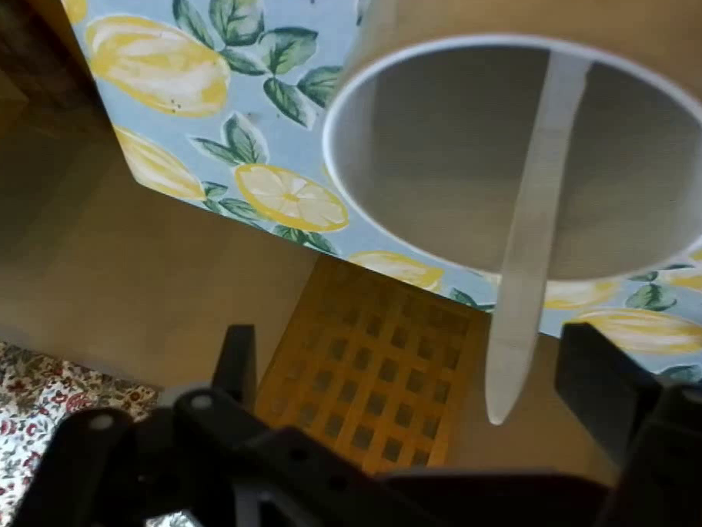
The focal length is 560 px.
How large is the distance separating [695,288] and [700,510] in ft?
0.89

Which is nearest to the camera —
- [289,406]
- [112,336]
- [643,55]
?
[643,55]

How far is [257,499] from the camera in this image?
0.09m

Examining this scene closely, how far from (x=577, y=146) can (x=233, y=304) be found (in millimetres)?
1080

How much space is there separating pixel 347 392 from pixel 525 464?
0.43m

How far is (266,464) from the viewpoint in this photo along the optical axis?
0.286 feet

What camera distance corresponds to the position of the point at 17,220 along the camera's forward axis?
46.48 inches

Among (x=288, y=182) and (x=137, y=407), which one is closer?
(x=288, y=182)

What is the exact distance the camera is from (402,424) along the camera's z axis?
1.03 metres

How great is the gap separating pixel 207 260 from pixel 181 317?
0.444 ft

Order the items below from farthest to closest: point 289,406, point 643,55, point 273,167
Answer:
point 289,406
point 273,167
point 643,55

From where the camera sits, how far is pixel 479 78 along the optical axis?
17.5cm

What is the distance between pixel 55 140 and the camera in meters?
1.25

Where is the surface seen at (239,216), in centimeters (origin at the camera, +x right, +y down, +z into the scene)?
(-8.6, -3.6, 42.5)

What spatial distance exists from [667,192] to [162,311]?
1.14 m

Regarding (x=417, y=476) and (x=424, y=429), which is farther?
(x=424, y=429)

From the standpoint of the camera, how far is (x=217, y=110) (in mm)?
313

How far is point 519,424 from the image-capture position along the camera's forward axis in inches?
47.57

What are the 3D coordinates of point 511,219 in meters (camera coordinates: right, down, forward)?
(0.045, -0.012, 0.164)

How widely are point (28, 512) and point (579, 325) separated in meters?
0.13

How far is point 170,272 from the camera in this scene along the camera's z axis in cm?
119.1

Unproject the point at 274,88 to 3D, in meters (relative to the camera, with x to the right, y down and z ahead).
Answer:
(-0.039, -0.088, 0.281)

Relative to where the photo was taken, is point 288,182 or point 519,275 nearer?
point 519,275
